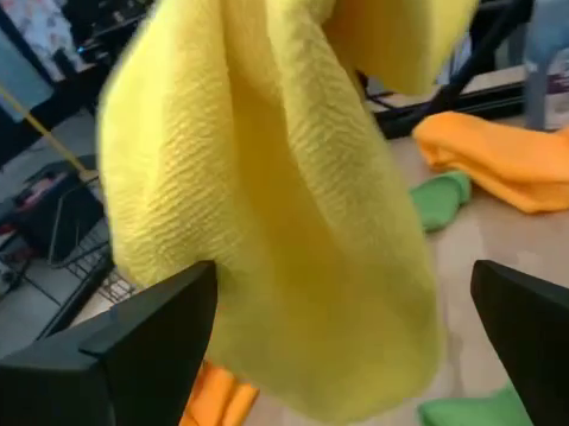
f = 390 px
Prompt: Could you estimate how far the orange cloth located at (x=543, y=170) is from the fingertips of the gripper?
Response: 40.8 centimetres.

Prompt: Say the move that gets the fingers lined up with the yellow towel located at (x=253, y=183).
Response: Left: 2.6 centimetres; up: 2.7 centimetres.

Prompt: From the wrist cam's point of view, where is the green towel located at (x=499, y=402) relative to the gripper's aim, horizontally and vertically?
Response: Right: 12.8 centimetres; down: 16.9 centimetres.

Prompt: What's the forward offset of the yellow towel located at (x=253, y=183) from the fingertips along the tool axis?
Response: 0.9 centimetres.

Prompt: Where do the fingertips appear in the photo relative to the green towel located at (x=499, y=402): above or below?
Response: Above.

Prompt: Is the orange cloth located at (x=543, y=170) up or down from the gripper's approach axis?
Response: Down.

